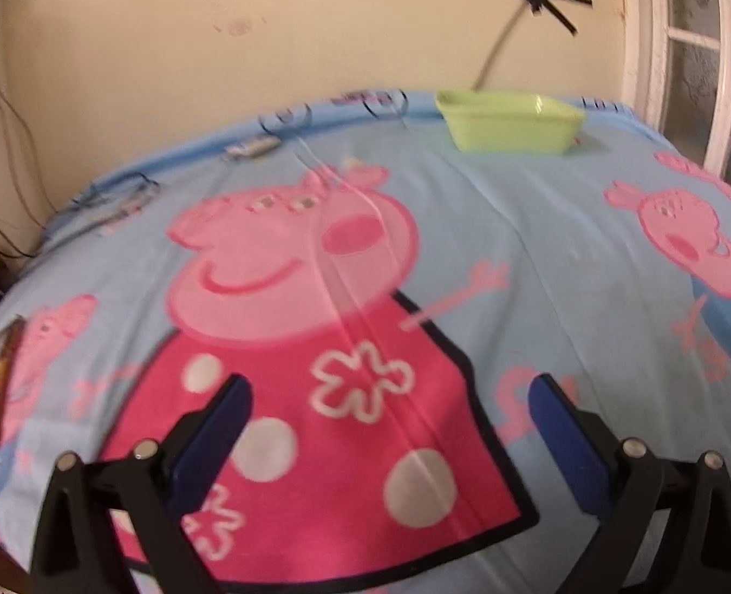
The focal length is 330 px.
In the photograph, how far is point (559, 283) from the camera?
0.543 ft

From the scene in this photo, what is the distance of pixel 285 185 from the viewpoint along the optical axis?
0.313m

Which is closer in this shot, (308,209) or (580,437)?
(580,437)

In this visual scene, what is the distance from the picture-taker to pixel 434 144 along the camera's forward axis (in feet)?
1.156

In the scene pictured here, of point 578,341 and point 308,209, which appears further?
point 308,209

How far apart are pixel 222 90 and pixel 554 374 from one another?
22.67 inches

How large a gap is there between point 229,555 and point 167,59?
625 millimetres

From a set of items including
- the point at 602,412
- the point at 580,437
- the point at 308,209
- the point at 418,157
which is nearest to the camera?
the point at 580,437

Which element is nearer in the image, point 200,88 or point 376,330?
point 376,330

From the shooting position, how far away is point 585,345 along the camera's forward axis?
13.4 centimetres

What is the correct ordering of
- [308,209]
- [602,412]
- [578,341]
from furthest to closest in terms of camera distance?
[308,209] > [578,341] > [602,412]

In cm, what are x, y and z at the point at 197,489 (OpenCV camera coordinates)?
(-4.3, 4.9, 6.7)

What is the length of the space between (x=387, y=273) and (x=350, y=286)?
2.3cm

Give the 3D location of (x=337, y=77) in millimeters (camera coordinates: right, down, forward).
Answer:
(-50, -348, 450)

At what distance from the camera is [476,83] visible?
0.467m

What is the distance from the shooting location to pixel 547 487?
9.4cm

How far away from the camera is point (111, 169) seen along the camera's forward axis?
0.469 m

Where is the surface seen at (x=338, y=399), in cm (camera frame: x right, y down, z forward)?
(-1.2, 4.3, 13.6)

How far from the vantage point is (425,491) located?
10.2cm

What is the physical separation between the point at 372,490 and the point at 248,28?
58.3 cm

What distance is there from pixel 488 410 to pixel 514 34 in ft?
2.002

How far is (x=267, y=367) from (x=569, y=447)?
0.428 feet

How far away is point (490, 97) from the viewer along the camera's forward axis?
39.4 cm
